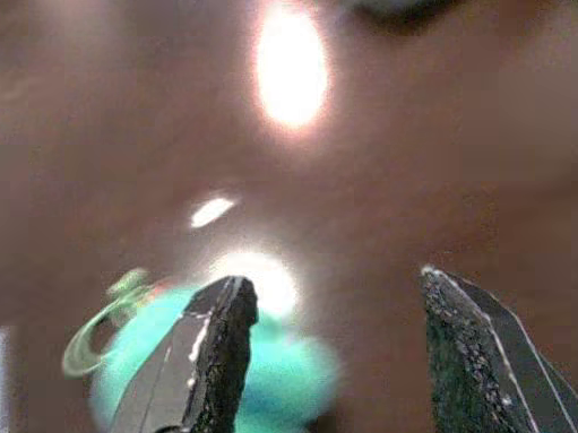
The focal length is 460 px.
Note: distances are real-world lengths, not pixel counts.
So how far is the spot at pixel 218,171 from the spot at pixel 160,371? Reply in plain English. That's roughly 25.5 cm.
How far does the camera sit from the spot at pixel 195,429? Reply in plain English. It's roughly 6.6 cm from the lens.
What's the distance to the spot at pixel 337,42 from the camera position? Reply in plain English. Depth: 40.9 cm.
So how far away from us is the spot at pixel 160,371 in this picture? Reply in plain English. Somewhere near 7.4 cm.
